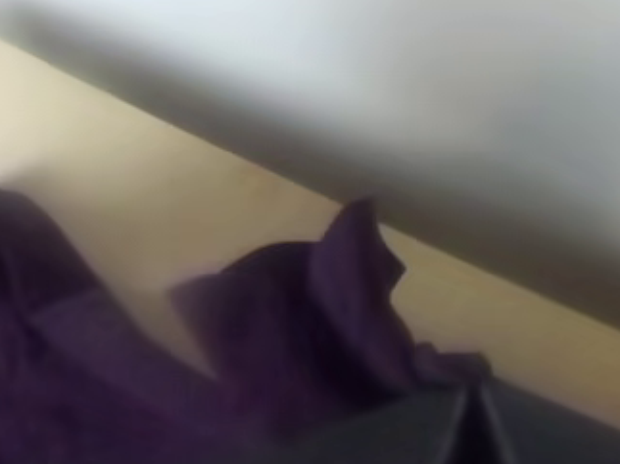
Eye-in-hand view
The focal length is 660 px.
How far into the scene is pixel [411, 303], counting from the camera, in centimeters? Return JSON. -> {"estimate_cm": 38.7}
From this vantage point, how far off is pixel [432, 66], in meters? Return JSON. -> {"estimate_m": 0.441}
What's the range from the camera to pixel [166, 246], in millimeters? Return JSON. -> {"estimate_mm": 427}
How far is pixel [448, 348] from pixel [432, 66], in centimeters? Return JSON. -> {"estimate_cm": 19.6}
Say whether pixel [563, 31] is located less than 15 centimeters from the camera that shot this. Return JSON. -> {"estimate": false}
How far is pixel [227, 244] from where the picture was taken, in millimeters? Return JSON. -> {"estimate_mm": 424}
